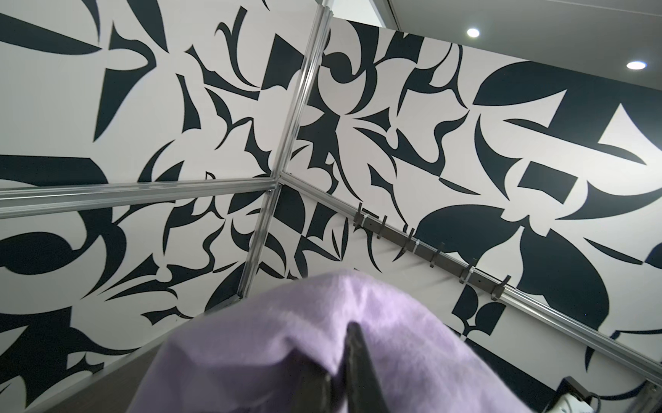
Q1. how far apart the spot at pixel [114, 176] and the spot at pixel [121, 7]
(in centimeters)
A1. approximately 26.0 centimetres

Q2. Estimate depth: the spot at pixel [405, 68]. (in centimeters)
A2. approximately 67.6 centimetres

Q3. Is it the case that the spot at pixel [285, 194] is closer to the camera than the spot at pixel [121, 7]? (Y/N)
A3. N

